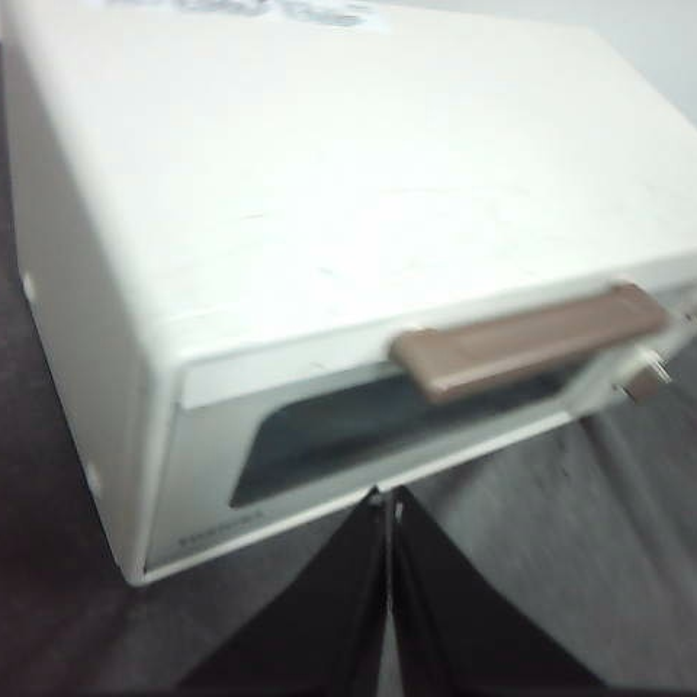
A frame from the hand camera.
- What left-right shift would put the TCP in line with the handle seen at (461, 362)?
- Right: 1.0 inches.
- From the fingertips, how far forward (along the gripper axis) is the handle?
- About 4.5 inches.
